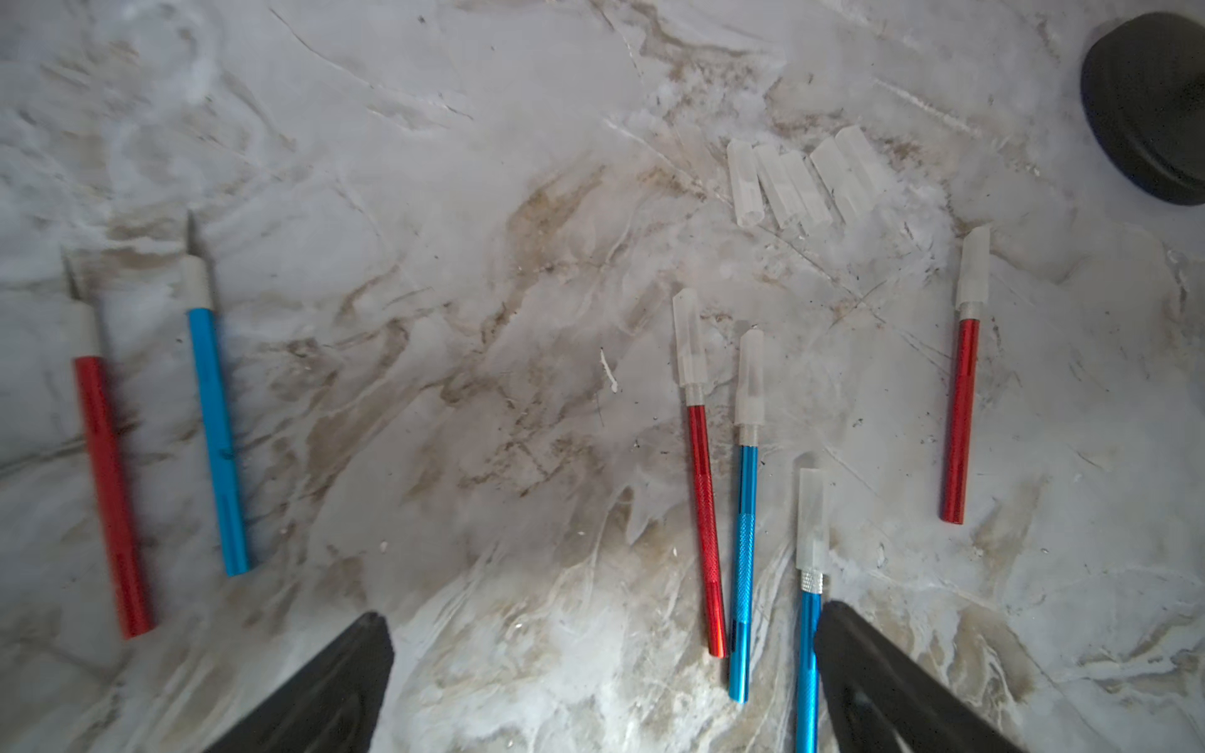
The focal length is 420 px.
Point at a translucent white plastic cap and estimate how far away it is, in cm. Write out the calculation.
Location: (692, 356)
Edge pixels: (685, 289), (694, 404)
Span in pixels = sqrt((694 - 685)^2 + (404 - 289)^2) = 115 px
Physical span ≈ 4.8 cm
Distance from the camera = focal length * physical span / span in pixels = 420 * 4.8 / 115 = 17.5 cm
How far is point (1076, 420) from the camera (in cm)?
21.8
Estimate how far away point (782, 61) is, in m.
0.23
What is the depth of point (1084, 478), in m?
0.21
